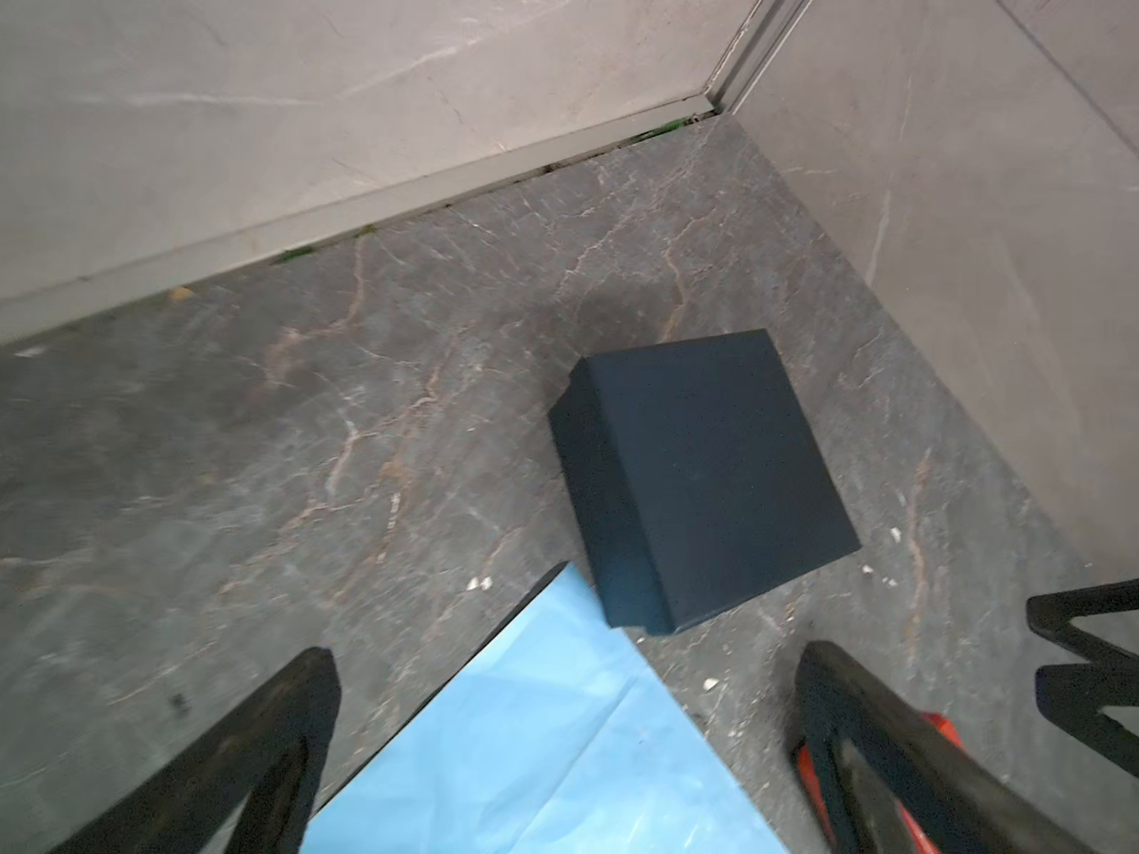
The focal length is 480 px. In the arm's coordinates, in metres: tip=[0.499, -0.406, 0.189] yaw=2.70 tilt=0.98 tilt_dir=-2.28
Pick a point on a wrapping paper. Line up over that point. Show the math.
Wrapping paper: pixel (553, 746)
Spot straight below the gripper: (444, 670)
Gap right in the image ~ 0.057 m
Gap up in the image ~ -0.033 m
Image right, in the arm's axes = (cos(yaw), sin(yaw)) = (cos(2.70), sin(2.70)) = (-0.904, 0.427)
Image up, in the arm's axes = (-sin(yaw), cos(yaw)) = (-0.427, -0.904)
Move = gap right * image right + gap up * image up = 0.057 * (-0.904, 0.427) + (-0.033) * (-0.427, -0.904) = (-0.037, 0.054) m
Target = tip + move = (0.499, -0.406) + (-0.037, 0.054) = (0.462, -0.352) m
Distance to move = sqrt((-0.037)**2 + 0.054**2) = 0.065 m
Lined up before the move (within 0.02 m)? 0.065 >= 0.02, so no
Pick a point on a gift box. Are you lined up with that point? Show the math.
Gift box: pixel (700, 472)
Spot straight below the gripper: (444, 670)
Gap right in the image ~ 0.106 m
Gap up in the image ~ 0.083 m
Image right, in the arm's axes = (cos(yaw), sin(yaw)) = (cos(2.70), sin(2.70)) = (-0.904, 0.427)
Image up, in the arm's axes = (-sin(yaw), cos(yaw)) = (-0.427, -0.904)
Move = gap right * image right + gap up * image up = 0.106 * (-0.904, 0.427) + 0.083 * (-0.427, -0.904) = (-0.131, -0.030) m
Target = tip + move = (0.499, -0.406) + (-0.131, -0.030) = (0.368, -0.436) m
Distance to move = sqrt((-0.131)**2 + (-0.030)**2) = 0.134 m
Lined up (within 0.02 m)? 0.134 >= 0.02, so no
